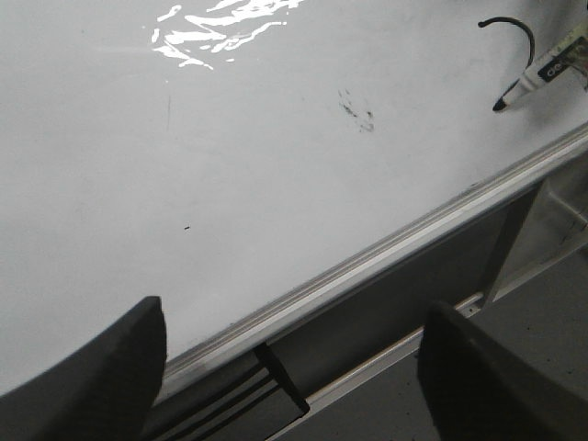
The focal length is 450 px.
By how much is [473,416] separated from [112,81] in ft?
0.644

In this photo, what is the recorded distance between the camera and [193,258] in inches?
9.85

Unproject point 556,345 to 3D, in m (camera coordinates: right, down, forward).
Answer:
(0.603, 0.331, 1.053)

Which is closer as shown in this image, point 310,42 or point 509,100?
point 310,42

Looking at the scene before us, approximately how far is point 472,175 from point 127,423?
10.22 inches

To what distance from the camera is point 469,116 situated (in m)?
0.281

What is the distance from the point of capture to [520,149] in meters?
0.300

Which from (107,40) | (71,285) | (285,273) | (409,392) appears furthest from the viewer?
(409,392)

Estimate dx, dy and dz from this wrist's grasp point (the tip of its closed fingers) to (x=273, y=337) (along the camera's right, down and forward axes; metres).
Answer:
(-0.013, 0.052, 0.168)

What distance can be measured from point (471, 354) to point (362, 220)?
0.634 feet

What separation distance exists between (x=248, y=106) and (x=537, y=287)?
1130mm

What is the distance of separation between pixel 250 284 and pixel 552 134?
0.222 meters

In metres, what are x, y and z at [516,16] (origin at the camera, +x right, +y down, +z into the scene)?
(0.131, -0.109, 0.270)

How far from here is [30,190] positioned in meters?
0.214

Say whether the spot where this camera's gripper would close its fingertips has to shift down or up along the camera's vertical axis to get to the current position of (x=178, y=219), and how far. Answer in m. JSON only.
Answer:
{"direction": "up", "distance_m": 0.024}

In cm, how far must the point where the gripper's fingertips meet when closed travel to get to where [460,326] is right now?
4.1

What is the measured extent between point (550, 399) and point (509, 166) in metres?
0.256

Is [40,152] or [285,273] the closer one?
[40,152]

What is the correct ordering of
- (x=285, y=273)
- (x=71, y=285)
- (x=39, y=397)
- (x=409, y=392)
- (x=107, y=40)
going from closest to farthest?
(x=39, y=397) → (x=107, y=40) → (x=71, y=285) → (x=285, y=273) → (x=409, y=392)

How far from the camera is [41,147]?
210mm

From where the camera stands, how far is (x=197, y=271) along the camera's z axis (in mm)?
254

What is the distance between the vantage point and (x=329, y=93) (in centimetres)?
24.9

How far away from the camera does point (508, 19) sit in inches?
10.58

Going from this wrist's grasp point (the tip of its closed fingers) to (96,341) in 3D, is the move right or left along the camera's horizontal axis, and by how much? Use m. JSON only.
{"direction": "left", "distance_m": 0.039}

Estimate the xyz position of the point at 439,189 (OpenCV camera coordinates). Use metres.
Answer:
(0.093, -0.008, 0.291)

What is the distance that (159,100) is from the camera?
220mm

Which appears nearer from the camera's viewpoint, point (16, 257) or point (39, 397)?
point (39, 397)
